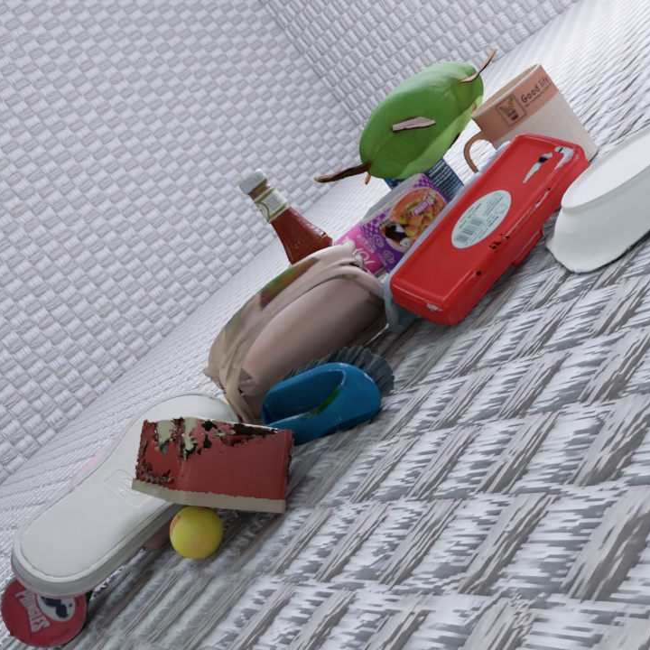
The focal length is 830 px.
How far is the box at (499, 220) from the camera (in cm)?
73.3
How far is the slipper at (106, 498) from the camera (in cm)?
75.0
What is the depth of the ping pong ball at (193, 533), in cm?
62.2
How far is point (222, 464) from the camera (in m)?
0.607
